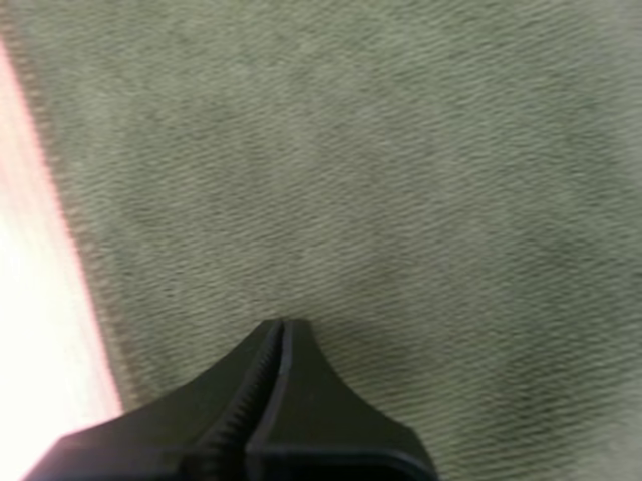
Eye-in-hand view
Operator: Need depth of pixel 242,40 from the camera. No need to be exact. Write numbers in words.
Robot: Thirteen centimetres
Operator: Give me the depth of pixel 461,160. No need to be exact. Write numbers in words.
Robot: Thirteen centimetres
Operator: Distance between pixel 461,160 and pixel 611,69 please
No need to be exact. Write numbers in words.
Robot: Six centimetres
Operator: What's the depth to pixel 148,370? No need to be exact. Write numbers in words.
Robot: Twelve centimetres
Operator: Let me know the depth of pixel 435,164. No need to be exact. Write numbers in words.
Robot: Thirteen centimetres
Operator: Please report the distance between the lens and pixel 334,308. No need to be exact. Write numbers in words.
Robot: Twelve centimetres
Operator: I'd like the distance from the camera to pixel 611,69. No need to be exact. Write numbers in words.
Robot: Thirteen centimetres
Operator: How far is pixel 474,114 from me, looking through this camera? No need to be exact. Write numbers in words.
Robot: Thirteen centimetres
